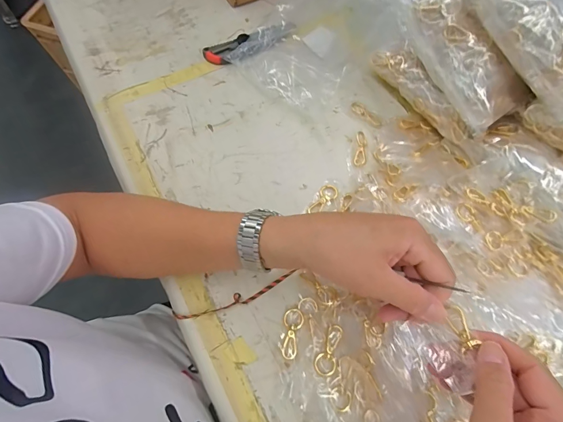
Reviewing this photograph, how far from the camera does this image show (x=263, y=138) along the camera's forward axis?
466 mm

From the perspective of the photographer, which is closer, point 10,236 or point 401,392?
point 10,236

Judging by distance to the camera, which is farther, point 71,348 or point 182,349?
point 182,349

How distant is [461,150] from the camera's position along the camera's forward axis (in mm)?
435

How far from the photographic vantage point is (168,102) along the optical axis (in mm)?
486

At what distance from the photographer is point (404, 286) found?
262mm

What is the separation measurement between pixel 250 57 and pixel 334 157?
0.20 m

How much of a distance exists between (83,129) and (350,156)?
1.59m

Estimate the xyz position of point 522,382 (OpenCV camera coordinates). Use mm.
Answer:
(172, 122, 242)

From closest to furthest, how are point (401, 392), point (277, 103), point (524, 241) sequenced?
1. point (401, 392)
2. point (524, 241)
3. point (277, 103)

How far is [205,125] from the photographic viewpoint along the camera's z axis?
1.544ft

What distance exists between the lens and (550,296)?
353 millimetres

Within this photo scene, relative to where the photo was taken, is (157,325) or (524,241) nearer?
(524,241)

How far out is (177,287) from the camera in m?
0.38

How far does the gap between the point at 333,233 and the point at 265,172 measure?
19.6cm

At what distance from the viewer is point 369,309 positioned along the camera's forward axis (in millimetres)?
355

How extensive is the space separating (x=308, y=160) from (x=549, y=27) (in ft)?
0.91

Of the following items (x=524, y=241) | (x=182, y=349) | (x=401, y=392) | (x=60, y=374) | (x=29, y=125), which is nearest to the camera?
(x=60, y=374)

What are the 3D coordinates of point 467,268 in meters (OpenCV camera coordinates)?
(0.191, 0.059, 0.350)

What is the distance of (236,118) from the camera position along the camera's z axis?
479 mm

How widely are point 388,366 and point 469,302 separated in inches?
3.88

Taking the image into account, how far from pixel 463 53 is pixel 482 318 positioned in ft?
0.94

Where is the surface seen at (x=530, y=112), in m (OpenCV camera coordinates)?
(0.287, -0.113, 0.391)
